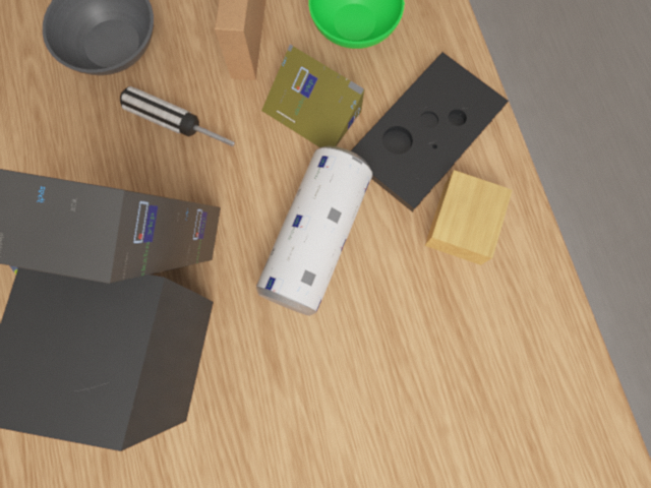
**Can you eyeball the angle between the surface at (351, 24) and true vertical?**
90°

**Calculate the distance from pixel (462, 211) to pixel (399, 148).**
88 millimeters

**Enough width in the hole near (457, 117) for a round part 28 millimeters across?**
no

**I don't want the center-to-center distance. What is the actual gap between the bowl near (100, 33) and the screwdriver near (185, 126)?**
15 millimeters

